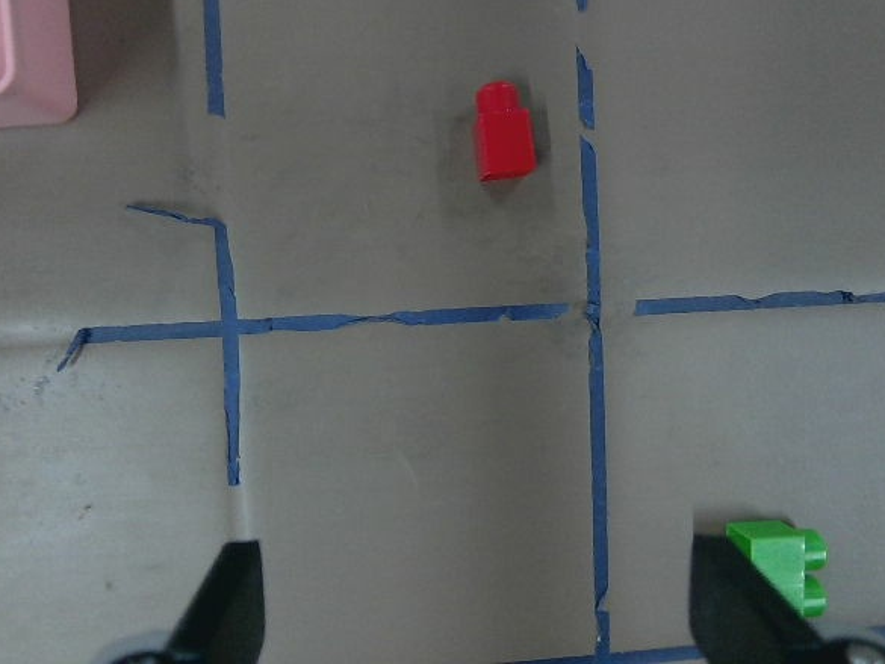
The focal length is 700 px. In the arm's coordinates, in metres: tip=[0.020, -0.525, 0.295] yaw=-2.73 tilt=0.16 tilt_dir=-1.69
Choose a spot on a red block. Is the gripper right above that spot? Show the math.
Red block: pixel (503, 127)
Spot straight below the gripper: (403, 402)
Error right in the picture: about 0.061 m
Error up in the picture: about 0.170 m
Picture right, in the arm's axes = (cos(yaw), sin(yaw)) = (cos(-2.73), sin(-2.73)) = (-0.916, -0.400)
Picture up, in the arm's axes = (-sin(yaw), cos(yaw)) = (0.400, -0.916)
Move = error right * picture right + error up * picture up = 0.061 * (-0.916, -0.400) + 0.170 * (0.400, -0.916) = (0.012, -0.180) m
Target = tip + move = (0.020, -0.525) + (0.012, -0.180) = (0.032, -0.705) m
Distance to move = sqrt(0.012^2 + (-0.180)^2) = 0.180 m
Lined up (within 0.02 m)? 0.180 >= 0.02, so no
